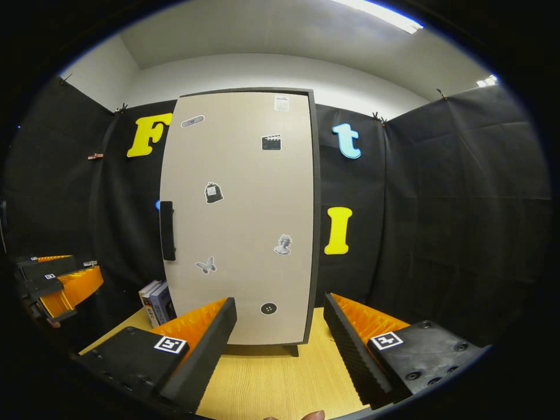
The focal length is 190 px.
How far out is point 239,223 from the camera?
35.4cm

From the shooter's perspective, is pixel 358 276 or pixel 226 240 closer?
pixel 226 240

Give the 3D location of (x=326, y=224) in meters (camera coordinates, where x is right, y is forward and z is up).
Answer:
(0.234, 0.923, -0.081)

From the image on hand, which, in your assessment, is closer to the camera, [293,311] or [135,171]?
[293,311]

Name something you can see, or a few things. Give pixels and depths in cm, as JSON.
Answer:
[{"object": "cabinet door", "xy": [244, 221], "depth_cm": 35.5}]

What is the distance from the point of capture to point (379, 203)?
935mm

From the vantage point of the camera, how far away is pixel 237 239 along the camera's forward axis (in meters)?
0.354

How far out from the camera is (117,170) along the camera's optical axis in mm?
706

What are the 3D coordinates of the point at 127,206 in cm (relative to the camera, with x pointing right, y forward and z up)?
(-78.6, 73.9, 2.9)

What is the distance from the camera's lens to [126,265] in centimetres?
72.7

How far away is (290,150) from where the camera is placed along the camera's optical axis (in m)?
0.366

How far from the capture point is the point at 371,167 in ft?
3.091

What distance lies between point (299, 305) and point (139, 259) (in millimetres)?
881

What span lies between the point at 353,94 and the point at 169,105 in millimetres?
1175

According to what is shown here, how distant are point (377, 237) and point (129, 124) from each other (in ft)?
5.316

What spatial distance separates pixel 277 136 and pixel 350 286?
3.092 feet

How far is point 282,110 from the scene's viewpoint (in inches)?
14.33
